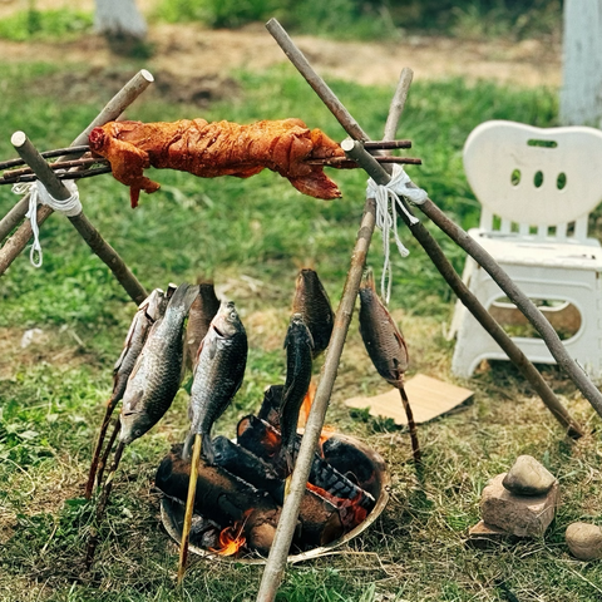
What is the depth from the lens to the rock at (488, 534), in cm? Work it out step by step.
Opposite edges: (467, 537), (509, 537)
Actual size across the line of sight ~ 17.9 cm
Size in the image = 509 - 467 = 42 px
Focal length ~ 970 px
Depth = focal length * actual size / size in the image = 970 * 17.9 / 42 = 413.4 cm
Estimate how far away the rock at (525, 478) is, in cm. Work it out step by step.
Opposite edges: (511, 466), (547, 492)
Actual size across the line of sight ~ 18.6 cm
Size in the image = sqrt((547 - 511)**2 + (492 - 466)**2) = 44 px
Depth = focal length * actual size / size in the image = 970 * 18.6 / 44 = 410.0 cm
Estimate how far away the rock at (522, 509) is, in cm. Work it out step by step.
Opposite edges: (480, 503), (558, 503)
Actual size across the line of sight ~ 32.9 cm
Size in the image = 558 - 480 = 78 px
Depth = focal length * actual size / size in the image = 970 * 32.9 / 78 = 409.1 cm
